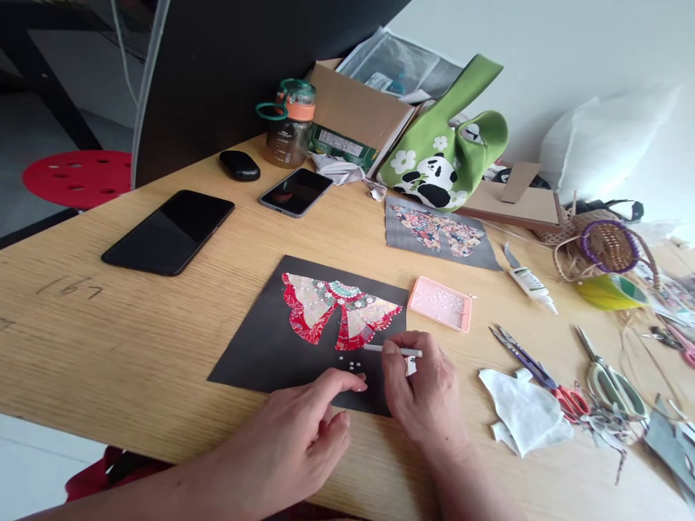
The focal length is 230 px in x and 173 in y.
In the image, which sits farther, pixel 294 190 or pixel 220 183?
pixel 294 190

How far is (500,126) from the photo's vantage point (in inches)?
19.09

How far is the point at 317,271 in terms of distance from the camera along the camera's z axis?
1.055 feet

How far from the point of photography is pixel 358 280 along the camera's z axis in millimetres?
336

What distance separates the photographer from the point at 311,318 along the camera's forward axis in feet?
0.916

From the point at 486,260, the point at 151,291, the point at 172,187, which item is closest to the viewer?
the point at 151,291

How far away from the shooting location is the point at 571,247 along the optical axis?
0.617 metres

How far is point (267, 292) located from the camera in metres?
0.278

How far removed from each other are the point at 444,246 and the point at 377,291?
224 millimetres

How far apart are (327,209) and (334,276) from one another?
17.8cm

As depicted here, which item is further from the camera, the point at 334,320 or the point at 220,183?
the point at 220,183

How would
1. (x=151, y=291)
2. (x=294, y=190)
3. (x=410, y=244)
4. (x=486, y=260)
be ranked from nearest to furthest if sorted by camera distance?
(x=151, y=291)
(x=410, y=244)
(x=486, y=260)
(x=294, y=190)

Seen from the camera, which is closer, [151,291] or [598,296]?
[151,291]

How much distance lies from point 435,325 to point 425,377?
0.153 m

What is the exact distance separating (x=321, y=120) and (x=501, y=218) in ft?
1.482

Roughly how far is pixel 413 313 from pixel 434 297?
0.059m

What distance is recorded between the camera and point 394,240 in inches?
16.71

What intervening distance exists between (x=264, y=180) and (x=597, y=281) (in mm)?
744

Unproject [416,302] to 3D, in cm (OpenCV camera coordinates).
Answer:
(10.4, 8.5, 34.7)

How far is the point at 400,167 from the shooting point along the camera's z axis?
0.464 metres

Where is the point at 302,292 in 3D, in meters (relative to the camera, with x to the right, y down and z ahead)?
(-0.059, 0.055, 0.295)

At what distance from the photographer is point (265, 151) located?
1.447 ft

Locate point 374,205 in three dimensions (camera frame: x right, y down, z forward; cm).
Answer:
(5.5, -14.9, 46.9)
